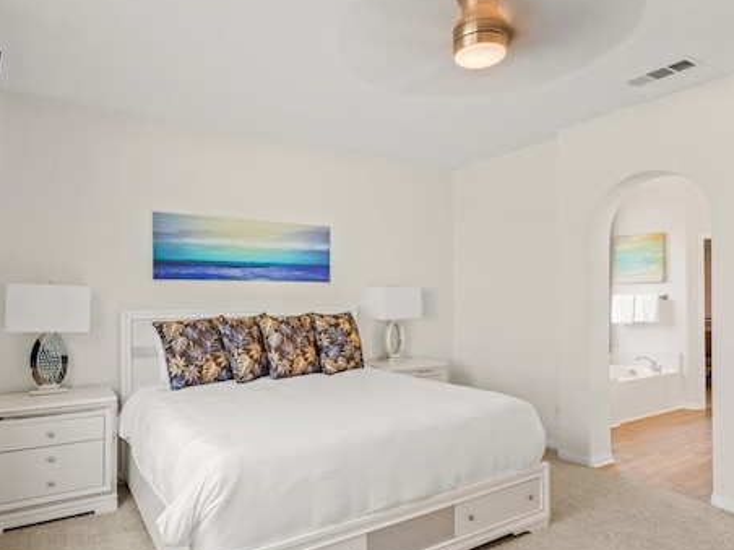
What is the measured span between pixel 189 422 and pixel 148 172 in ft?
6.84

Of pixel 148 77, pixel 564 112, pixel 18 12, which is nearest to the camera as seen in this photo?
pixel 18 12

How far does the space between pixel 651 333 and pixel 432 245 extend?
121 inches

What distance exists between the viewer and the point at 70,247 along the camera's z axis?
339 cm

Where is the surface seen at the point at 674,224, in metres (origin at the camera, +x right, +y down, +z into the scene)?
(3.54, -0.57, 6.00)

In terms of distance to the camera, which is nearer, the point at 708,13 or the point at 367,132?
the point at 708,13

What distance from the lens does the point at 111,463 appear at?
2989 millimetres

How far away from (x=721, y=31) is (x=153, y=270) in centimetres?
362

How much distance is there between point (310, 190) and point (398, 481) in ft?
9.14

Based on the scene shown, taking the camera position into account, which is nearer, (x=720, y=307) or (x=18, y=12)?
(x=18, y=12)

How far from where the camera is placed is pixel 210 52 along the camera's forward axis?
9.01ft

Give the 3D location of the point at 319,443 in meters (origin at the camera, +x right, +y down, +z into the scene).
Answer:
(-0.20, 0.70, 2.10)

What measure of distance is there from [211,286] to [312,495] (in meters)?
2.27

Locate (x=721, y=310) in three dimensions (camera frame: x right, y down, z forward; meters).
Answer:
(2.13, 0.22, 3.12)

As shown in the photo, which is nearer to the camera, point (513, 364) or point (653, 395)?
point (513, 364)

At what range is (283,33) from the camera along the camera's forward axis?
8.37 feet

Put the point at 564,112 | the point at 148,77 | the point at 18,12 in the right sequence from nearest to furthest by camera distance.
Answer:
1. the point at 18,12
2. the point at 148,77
3. the point at 564,112

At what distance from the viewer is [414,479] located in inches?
90.0

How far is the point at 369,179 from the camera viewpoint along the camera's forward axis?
4766 mm

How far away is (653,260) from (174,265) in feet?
17.6

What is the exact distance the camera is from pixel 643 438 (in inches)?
180

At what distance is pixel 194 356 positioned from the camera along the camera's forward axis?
10.6 feet

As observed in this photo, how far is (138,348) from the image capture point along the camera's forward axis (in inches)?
139
